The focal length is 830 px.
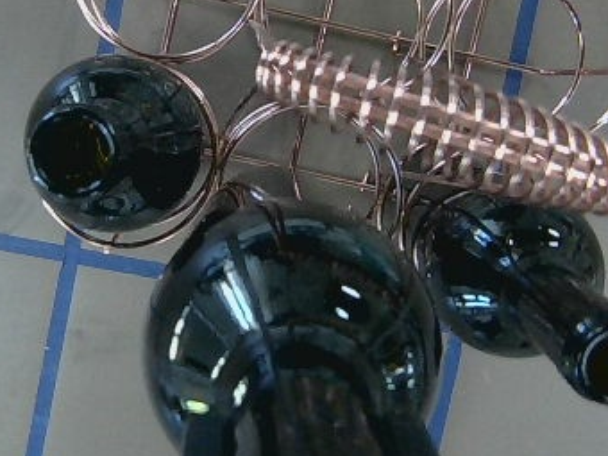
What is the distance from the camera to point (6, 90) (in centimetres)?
46.7

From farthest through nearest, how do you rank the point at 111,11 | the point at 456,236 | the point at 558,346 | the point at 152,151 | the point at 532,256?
the point at 111,11, the point at 456,236, the point at 532,256, the point at 152,151, the point at 558,346

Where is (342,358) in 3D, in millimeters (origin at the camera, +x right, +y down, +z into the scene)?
(8, 27, 173)

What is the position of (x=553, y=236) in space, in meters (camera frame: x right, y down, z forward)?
(0.096, 0.003, 0.329)

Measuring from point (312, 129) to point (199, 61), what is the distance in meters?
0.077

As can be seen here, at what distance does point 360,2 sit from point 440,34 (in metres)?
0.050

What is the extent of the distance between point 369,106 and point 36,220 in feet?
1.183

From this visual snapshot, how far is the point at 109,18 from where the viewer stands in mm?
463

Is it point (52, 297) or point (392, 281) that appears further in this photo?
point (52, 297)

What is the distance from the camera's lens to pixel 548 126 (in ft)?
0.571

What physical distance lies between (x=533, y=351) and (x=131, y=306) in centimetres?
25.0

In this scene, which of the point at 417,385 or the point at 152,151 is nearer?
the point at 417,385

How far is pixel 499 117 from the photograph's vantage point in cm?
17.0

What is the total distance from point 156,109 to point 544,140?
16.7 cm

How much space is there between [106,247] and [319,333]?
32.7 cm

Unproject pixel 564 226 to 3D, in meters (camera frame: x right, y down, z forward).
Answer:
(0.102, -0.001, 0.335)

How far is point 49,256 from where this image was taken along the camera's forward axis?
48.7cm

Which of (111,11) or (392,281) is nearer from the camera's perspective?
(392,281)

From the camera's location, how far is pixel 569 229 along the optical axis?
336 millimetres

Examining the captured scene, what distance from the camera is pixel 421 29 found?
429 millimetres

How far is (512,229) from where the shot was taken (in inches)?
13.03

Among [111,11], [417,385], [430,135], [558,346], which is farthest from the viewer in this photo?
[111,11]

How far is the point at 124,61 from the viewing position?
30.9 centimetres
